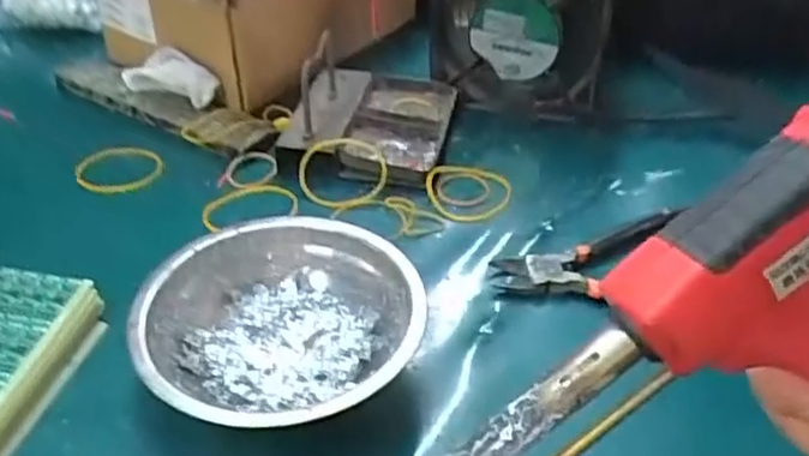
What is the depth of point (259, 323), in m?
0.32
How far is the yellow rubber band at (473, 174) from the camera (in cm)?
46.6
